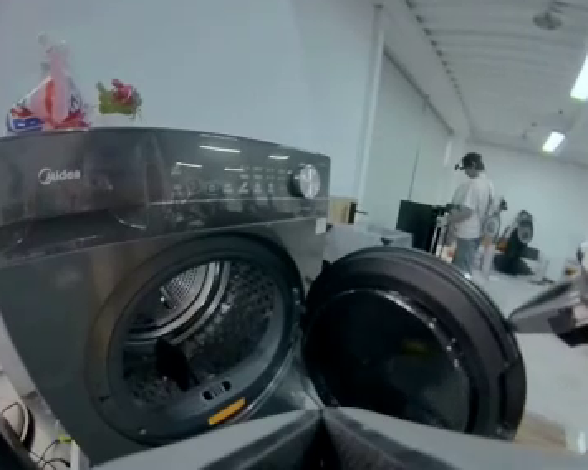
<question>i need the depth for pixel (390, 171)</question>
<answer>8.8 feet.</answer>
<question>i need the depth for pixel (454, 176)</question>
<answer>14.8 feet.</answer>
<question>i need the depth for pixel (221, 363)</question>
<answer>1.8 feet.</answer>
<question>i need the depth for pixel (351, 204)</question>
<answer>6.3 feet.</answer>
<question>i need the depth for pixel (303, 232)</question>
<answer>1.7 feet.</answer>
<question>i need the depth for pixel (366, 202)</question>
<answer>8.0 feet.</answer>
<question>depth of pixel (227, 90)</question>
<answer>3.5 feet.</answer>
